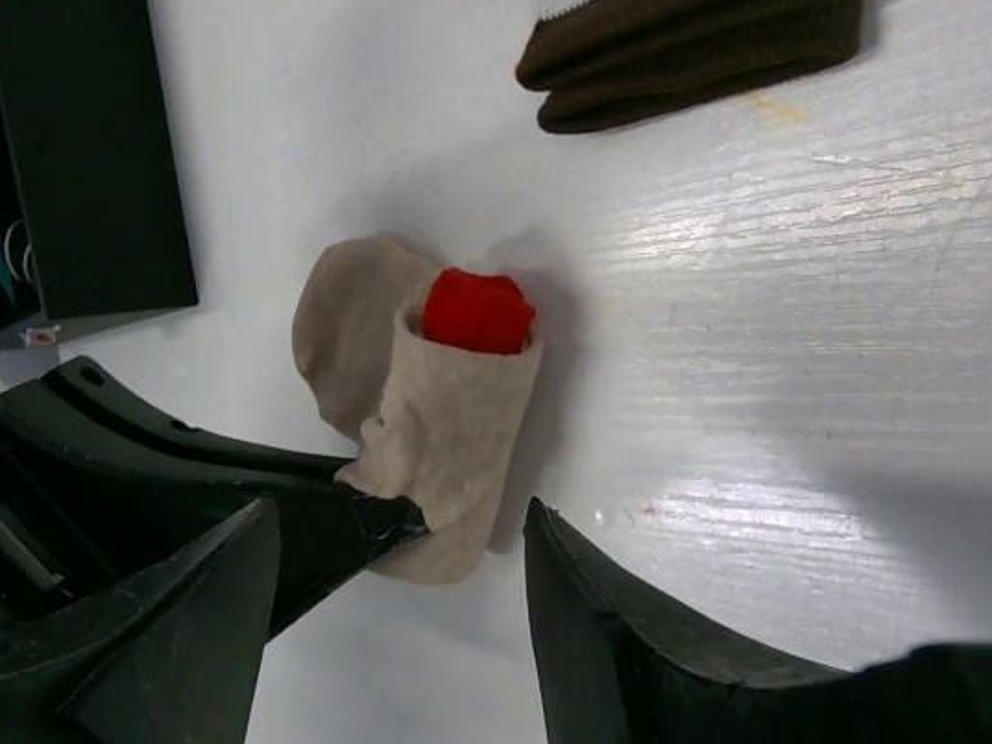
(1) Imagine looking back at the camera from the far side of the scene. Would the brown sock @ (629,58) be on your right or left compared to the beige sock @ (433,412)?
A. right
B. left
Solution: B
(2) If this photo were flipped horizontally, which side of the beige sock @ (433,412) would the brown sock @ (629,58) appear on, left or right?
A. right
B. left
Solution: B
